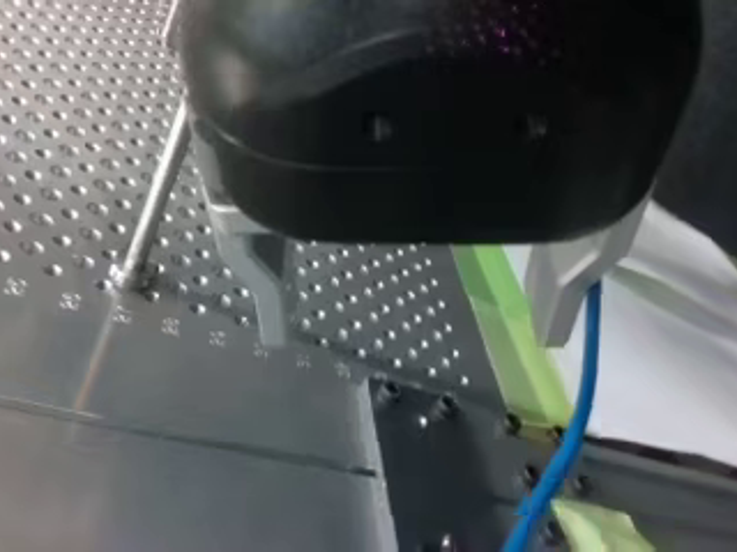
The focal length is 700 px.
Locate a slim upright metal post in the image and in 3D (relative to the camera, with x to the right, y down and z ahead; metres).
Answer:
(157, 198), at (-0.083, -0.030, 0.276)

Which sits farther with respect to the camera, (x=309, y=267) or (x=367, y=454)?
(x=309, y=267)

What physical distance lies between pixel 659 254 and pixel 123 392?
57.1 cm

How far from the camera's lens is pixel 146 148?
382 mm

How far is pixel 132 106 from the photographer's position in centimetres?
40.7

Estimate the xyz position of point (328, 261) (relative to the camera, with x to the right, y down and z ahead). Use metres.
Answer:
(-0.022, -0.008, 0.385)

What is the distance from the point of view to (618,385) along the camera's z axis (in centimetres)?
43.2

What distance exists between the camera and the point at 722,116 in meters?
0.79

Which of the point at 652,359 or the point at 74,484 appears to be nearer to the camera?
the point at 74,484

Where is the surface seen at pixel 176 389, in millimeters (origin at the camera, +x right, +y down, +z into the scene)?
(-74, 44, 266)

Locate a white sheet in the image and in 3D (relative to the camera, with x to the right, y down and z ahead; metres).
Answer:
(694, 346), at (0.249, 0.054, 0.539)

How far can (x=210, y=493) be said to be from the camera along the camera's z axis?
24.0cm

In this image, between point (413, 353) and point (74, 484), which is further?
point (413, 353)

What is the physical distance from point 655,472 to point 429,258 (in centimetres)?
17.9

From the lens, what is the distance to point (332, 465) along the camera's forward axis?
275 millimetres

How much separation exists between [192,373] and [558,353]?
0.783ft

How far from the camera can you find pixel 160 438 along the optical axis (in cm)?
24.7

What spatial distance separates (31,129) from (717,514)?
418 mm

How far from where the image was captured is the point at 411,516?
0.880ft
